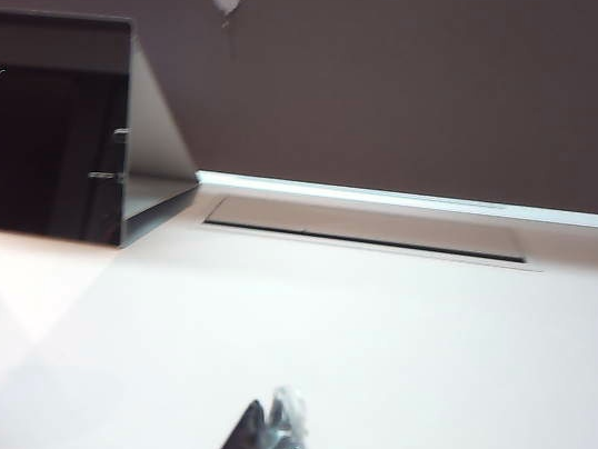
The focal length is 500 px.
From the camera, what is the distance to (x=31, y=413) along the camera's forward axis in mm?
327

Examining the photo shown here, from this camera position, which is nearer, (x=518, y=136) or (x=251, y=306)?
(x=251, y=306)

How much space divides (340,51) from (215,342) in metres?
0.40

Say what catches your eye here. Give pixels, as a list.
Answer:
- mirror (43,127)

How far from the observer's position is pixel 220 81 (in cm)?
66.6

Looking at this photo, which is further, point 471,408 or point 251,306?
point 251,306

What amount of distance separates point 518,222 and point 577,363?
0.978 ft

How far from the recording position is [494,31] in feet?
1.91

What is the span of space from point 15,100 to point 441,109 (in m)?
0.48

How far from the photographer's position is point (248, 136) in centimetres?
69.4

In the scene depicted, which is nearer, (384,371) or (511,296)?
(384,371)

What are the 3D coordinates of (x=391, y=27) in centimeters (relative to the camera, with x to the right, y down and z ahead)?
(11.1, -23.7, 59.9)

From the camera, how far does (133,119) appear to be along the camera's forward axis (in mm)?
568

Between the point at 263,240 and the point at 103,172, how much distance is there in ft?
0.60

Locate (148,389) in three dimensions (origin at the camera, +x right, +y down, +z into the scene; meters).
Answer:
(-0.102, 0.112, 0.351)

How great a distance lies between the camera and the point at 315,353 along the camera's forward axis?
1.291 feet

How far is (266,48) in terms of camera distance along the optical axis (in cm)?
63.7

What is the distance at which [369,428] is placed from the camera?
328 mm
